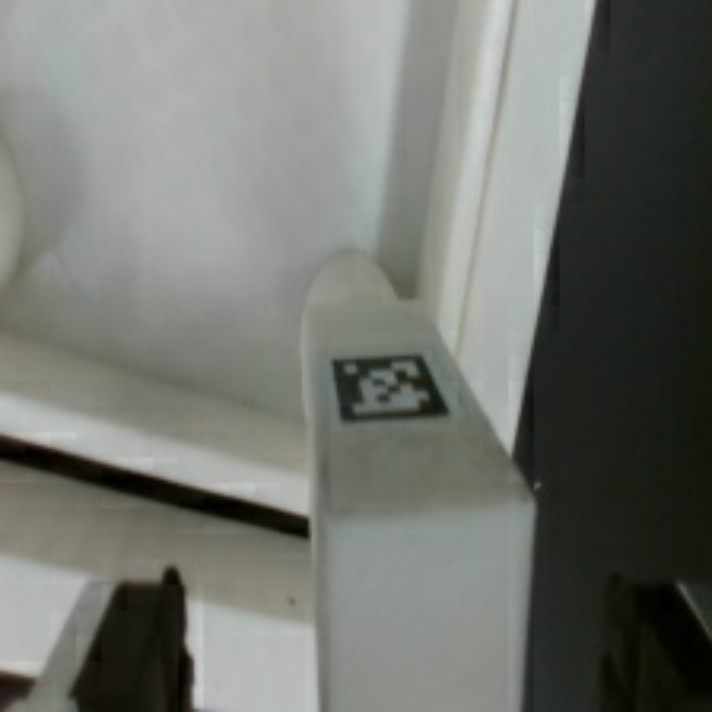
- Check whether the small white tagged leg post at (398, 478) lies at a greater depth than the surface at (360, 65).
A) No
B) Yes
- A
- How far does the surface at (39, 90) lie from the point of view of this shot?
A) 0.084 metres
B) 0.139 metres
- B
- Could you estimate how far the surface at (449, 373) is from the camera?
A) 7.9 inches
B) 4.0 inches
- B
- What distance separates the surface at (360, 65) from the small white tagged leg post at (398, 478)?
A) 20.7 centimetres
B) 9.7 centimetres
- B
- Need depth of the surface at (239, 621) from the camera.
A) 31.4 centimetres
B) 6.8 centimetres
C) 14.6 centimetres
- C
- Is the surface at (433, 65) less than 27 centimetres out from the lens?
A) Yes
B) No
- A
